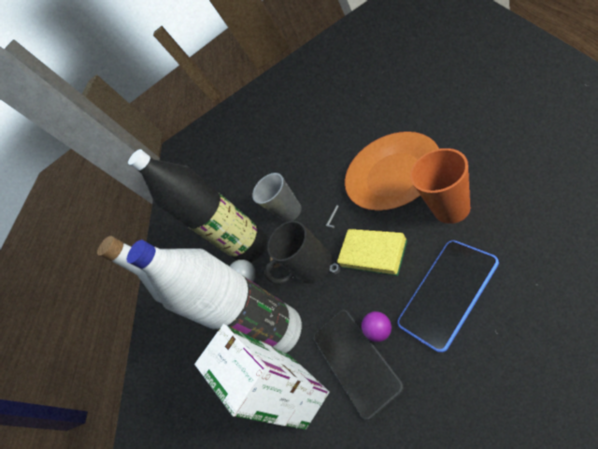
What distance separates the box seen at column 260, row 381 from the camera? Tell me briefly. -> Around 40.0 cm.
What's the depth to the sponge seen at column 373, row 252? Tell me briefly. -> Estimated at 57.4 cm.
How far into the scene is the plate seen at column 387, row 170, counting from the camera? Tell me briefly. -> Roughly 67.8 cm from the viewpoint.
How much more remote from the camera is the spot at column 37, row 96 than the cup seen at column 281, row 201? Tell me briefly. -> 101.4 cm.
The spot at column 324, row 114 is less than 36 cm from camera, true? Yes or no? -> no
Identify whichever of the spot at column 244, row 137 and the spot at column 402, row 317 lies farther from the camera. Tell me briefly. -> It's the spot at column 244, row 137.
